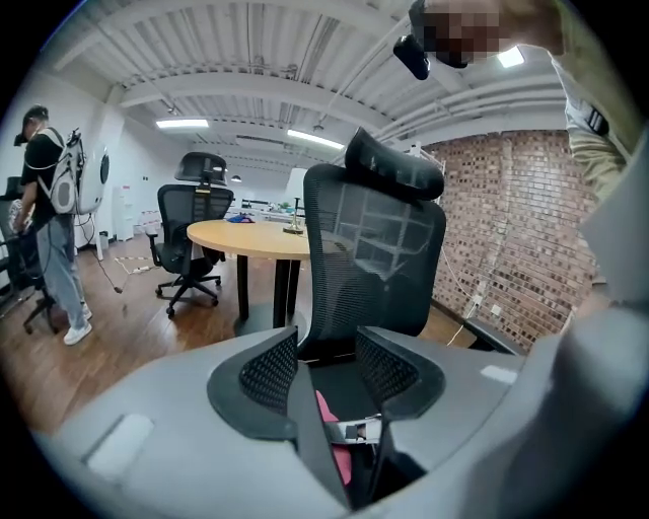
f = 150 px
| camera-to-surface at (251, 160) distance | 392 centimetres |
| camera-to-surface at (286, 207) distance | 323 centimetres |
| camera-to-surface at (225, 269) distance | 179 centimetres |
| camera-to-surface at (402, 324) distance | 44 centimetres |
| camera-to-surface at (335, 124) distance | 280 centimetres |
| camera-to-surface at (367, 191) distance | 39 centimetres |
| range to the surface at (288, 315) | 124 centimetres |
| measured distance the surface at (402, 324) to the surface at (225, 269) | 208 centimetres |
